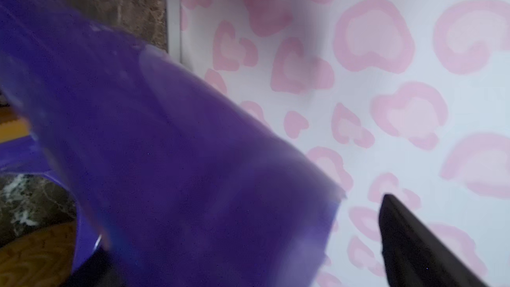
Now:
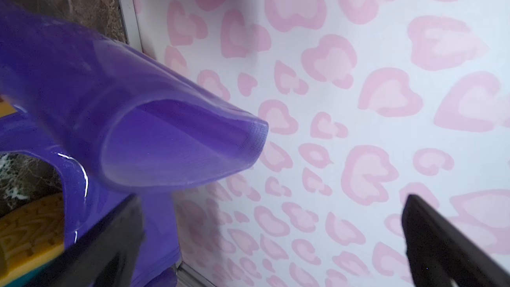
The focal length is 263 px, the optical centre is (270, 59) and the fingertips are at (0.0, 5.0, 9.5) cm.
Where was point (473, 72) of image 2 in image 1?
out of view
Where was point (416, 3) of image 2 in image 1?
out of view
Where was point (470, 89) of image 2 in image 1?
out of view
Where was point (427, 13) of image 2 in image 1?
out of view
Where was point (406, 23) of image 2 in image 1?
out of view
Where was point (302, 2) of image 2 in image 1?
[383, 39]
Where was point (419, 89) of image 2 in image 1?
out of view
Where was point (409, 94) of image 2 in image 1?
out of view
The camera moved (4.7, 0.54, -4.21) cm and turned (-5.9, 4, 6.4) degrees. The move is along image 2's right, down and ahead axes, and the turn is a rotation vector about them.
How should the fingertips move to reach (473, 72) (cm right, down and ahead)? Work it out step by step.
Match in image 1: out of view, so can't triangulate
Depth by eye: about 23.9 cm
Right of the camera = (x - centre x) * depth / focal length = (473 - 270) * 23.9 / 263 = 18.4 cm
Down from the camera = (y - centre y) * depth / focal length = (72 - 59) * 23.9 / 263 = 1.2 cm
Offset = (right, down, depth) - fingertips = (18.4, 1.2, 23.9) - (0.0, 5.0, 9.5) = (18.4, -3.8, 14.4) cm
Is that point where the fingertips would close? no
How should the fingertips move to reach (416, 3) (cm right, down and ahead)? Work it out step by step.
Match in image 1: out of view, so can't triangulate
Depth by eye: about 23.6 cm
Right of the camera: about 13.1 cm
Down from the camera: about -4.7 cm
Offset = (right, down, depth) - fingertips = (13.1, -4.7, 23.6) - (0.0, 5.0, 9.5) = (13.1, -9.7, 14.1) cm
Is that point where the fingertips would close? no
